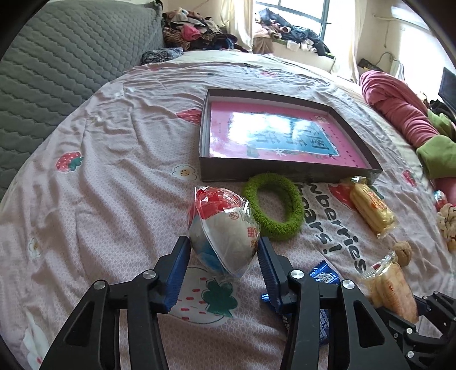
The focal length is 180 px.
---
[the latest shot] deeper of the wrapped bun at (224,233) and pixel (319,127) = pixel (319,127)
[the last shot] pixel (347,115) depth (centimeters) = 39.3
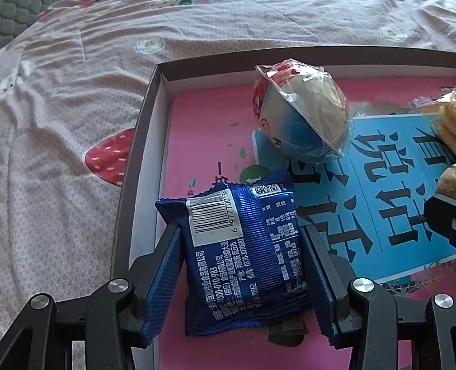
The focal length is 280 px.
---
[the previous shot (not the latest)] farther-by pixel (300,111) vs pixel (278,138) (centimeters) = 8.2
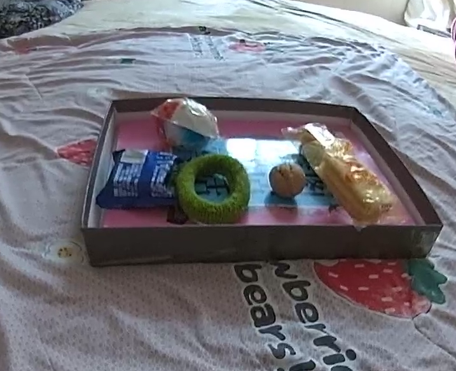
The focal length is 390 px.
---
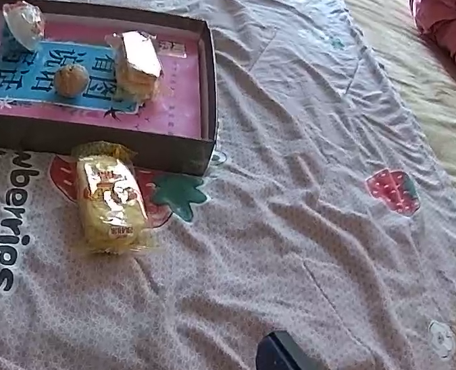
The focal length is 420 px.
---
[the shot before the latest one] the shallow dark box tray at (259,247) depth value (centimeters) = 29.7
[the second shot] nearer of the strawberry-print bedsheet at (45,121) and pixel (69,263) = pixel (69,263)
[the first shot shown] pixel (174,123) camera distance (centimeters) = 28.7
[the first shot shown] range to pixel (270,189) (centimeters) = 20.4
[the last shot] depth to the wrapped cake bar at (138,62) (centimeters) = 38.0
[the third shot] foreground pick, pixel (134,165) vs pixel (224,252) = pixel (224,252)
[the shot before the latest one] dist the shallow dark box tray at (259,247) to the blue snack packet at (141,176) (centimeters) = 11.9
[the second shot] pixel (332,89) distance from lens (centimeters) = 13.9
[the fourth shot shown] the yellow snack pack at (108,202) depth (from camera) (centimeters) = 25.7
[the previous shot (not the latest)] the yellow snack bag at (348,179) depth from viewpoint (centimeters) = 31.9
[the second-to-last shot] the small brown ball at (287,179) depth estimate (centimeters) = 35.1
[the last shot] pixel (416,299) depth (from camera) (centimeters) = 30.8
